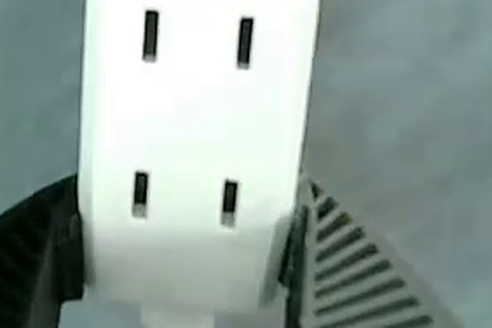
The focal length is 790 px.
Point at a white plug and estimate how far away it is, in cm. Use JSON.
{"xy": [201, 41], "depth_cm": 10.5}
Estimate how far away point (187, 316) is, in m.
0.12
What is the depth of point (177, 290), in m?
0.12
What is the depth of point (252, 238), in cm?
11.7
